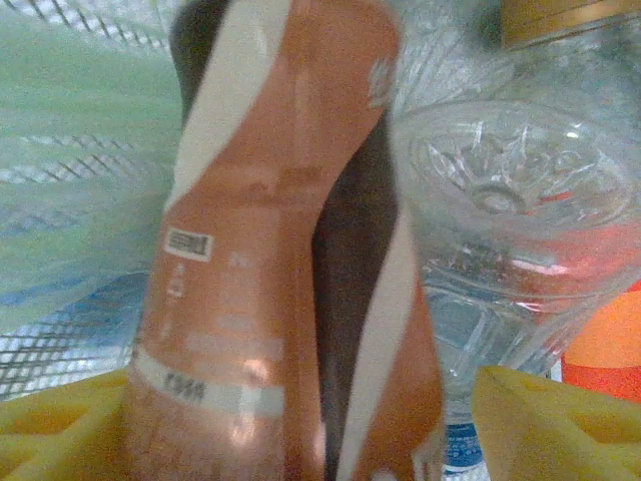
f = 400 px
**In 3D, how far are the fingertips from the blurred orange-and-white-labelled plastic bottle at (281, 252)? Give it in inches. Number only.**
2.0

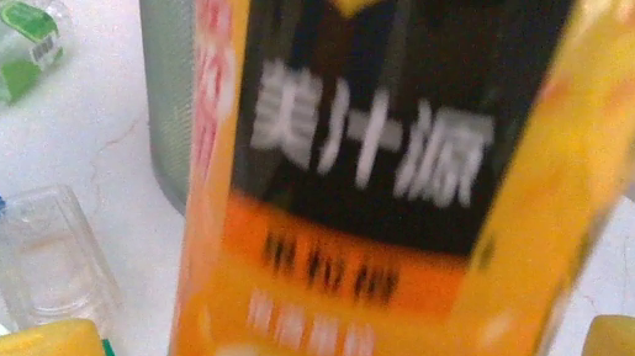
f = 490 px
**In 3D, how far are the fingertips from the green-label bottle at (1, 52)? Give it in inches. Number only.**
16.8

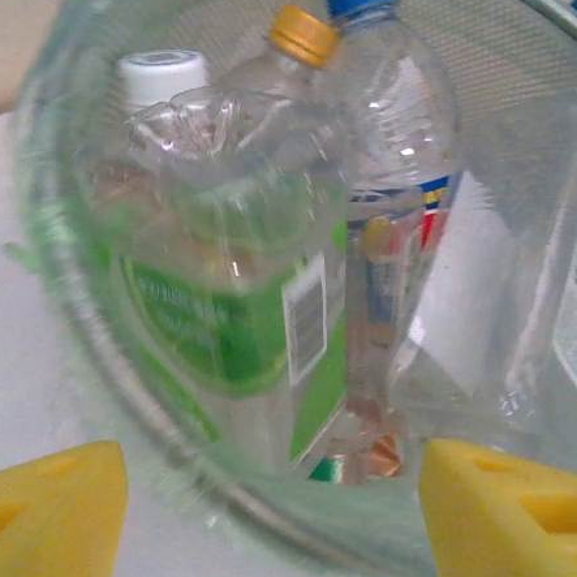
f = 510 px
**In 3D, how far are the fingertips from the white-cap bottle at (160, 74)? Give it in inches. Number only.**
5.2

